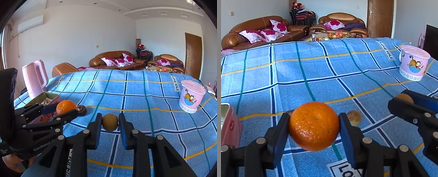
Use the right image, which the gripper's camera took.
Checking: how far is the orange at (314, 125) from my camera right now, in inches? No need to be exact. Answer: 4 in.
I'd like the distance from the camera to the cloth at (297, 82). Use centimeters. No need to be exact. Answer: 28 cm.
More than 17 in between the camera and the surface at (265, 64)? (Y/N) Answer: N.
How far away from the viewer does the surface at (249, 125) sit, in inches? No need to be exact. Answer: 7 in.
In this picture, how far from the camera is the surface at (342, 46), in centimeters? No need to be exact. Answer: 39 cm.
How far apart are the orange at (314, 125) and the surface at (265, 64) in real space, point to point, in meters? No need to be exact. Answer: 0.27 m.
